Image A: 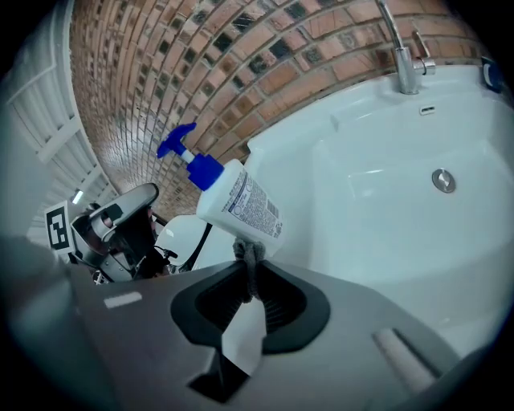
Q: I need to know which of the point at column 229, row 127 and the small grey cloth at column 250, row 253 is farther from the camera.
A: point at column 229, row 127
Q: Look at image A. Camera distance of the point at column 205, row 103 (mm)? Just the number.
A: 341
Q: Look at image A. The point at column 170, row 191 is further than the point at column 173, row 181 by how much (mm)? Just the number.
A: 175
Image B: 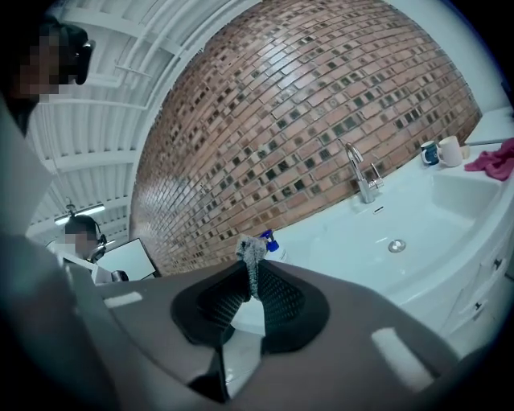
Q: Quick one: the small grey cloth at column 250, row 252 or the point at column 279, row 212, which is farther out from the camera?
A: point at column 279, row 212
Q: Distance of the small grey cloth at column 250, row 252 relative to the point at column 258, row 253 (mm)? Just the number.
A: 8
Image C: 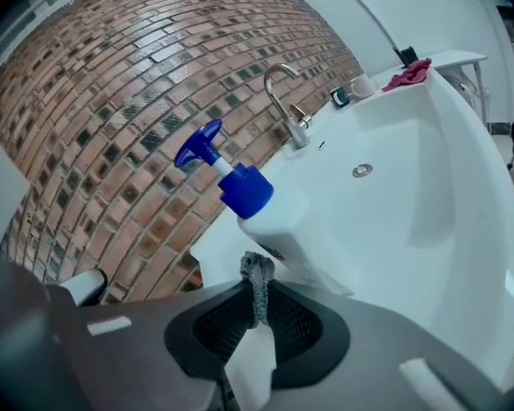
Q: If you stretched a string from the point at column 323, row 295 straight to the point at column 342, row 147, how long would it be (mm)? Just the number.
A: 509
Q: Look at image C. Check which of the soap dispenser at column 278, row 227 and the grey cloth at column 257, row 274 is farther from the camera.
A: grey cloth
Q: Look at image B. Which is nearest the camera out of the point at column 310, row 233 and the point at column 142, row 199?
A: point at column 310, row 233
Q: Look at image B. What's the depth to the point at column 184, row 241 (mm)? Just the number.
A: 1176
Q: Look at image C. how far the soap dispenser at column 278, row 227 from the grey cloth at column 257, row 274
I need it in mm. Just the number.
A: 56
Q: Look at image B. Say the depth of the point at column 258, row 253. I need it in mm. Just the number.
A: 111
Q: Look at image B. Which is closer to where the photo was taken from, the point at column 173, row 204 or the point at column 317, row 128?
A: point at column 317, row 128
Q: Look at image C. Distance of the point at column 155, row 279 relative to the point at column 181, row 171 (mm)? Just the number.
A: 332
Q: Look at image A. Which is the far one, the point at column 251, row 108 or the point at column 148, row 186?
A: point at column 251, row 108
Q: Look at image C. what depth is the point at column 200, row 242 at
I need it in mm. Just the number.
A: 386
